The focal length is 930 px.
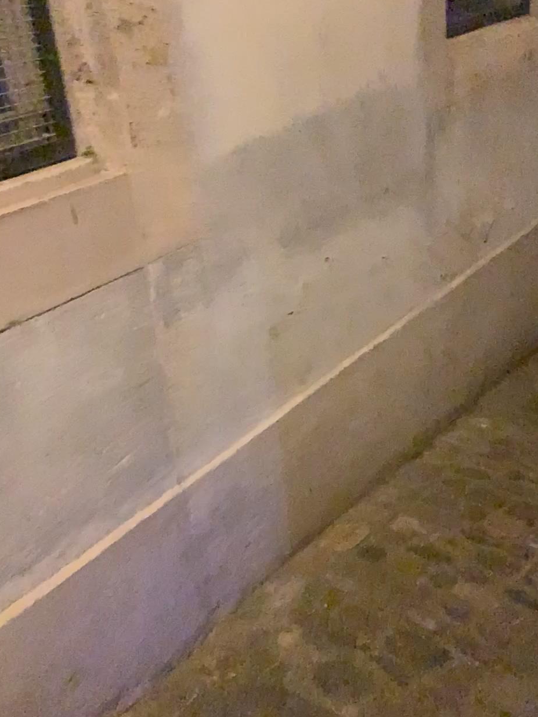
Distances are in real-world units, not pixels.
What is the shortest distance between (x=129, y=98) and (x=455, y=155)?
127 cm

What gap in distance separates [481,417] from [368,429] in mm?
589

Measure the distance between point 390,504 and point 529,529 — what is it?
349 mm

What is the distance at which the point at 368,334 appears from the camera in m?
2.26

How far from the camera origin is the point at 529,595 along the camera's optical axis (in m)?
1.95

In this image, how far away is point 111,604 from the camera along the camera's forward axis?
64.7 inches

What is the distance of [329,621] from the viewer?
1908mm

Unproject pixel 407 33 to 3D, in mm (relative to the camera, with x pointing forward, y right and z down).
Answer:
(2208, 330, -771)

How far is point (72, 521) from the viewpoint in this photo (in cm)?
155

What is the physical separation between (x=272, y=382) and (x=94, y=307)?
0.56 meters

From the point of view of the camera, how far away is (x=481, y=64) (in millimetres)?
2608

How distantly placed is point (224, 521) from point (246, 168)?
705 millimetres

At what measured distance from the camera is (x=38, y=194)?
140 cm

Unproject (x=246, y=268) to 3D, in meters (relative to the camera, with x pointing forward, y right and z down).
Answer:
(1.83, -0.04, -0.18)

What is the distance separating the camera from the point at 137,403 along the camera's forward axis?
163 centimetres

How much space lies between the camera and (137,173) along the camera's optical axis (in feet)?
5.07

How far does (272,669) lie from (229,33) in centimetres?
119

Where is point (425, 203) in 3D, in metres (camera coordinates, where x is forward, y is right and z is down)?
(2.41, 0.41, -0.40)
